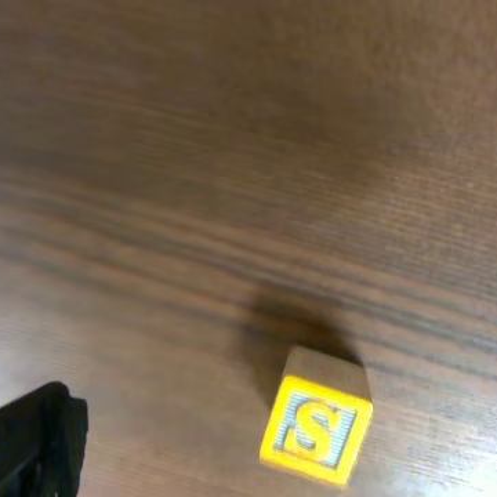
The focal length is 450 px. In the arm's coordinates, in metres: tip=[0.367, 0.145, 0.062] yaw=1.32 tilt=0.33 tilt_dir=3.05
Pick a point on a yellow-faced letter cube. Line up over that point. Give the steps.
Yellow-faced letter cube: pixel (322, 409)
Going straight down, the gripper lands at: (304, 320)
Offset right in the picture ≈ 0.007 m
Offset up in the picture ≈ 0.009 m, after correcting for the viewing angle (in raw pixels, the point is below the landing spot)
Picture right, in the arm's axes = (cos(yaw), sin(yaw)) = (cos(1.32), sin(1.32)) = (0.248, 0.969)
Picture up, in the arm's axes = (-sin(yaw), cos(yaw)) = (-0.969, 0.248)
Move = offset right × picture right + offset up × picture up = 0.007 × (0.248, 0.969) + 0.009 × (-0.969, 0.248) = (-0.007, 0.009) m
Goal = tip + move = (0.367, 0.145) + (-0.007, 0.009) = (0.360, 0.154) m
Length of the move = √((-0.007)² + 0.009²) = 0.011 m
Lined up before the move (within 0.02 m)? 0.011 < 0.02, so yes
